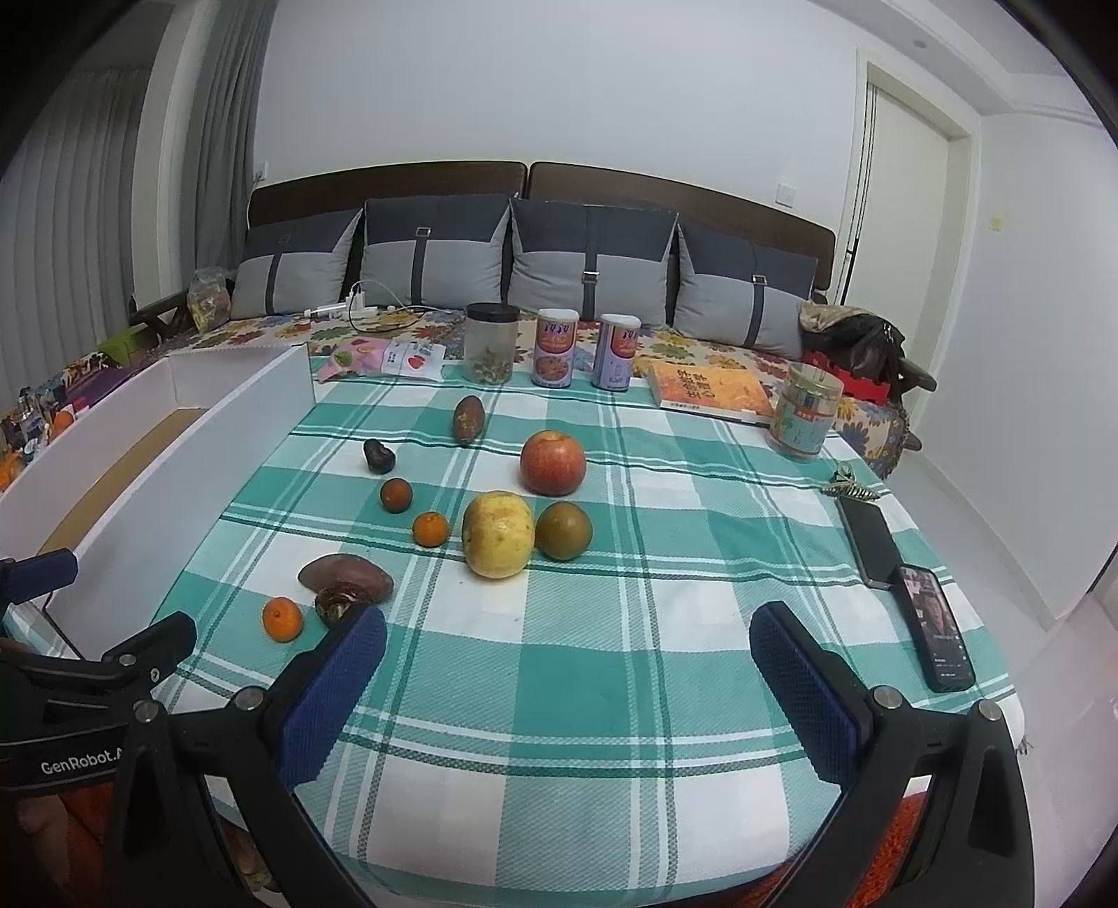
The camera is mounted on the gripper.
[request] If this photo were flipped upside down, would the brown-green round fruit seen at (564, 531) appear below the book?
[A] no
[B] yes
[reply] [A] no
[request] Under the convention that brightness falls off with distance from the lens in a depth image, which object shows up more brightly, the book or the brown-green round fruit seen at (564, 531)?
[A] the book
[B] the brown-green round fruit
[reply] [B] the brown-green round fruit
